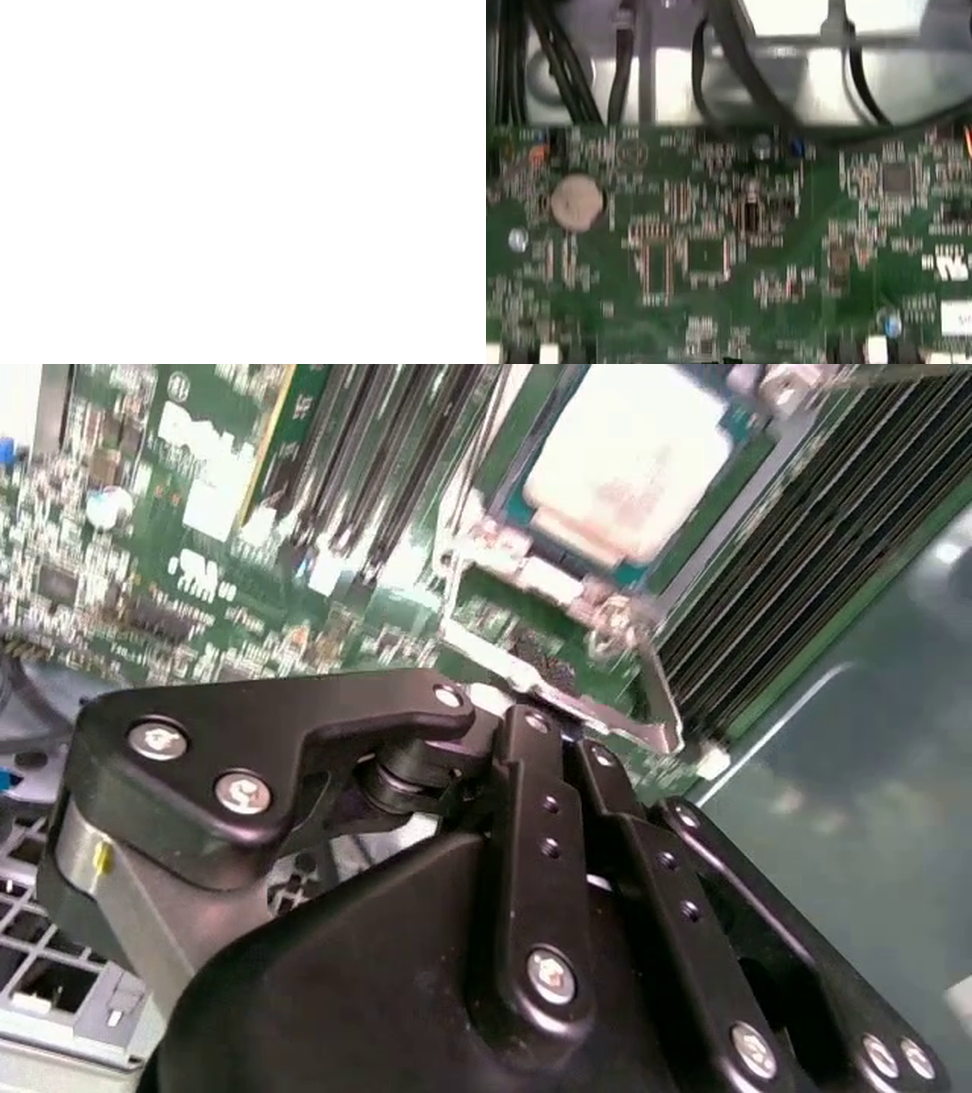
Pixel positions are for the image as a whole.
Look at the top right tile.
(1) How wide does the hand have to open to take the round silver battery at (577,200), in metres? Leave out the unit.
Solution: 0.020
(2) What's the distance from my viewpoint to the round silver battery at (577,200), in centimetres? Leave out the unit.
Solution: 19.6
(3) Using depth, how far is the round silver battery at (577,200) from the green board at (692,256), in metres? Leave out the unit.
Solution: 0.049
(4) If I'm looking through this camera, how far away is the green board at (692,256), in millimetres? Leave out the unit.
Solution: 200
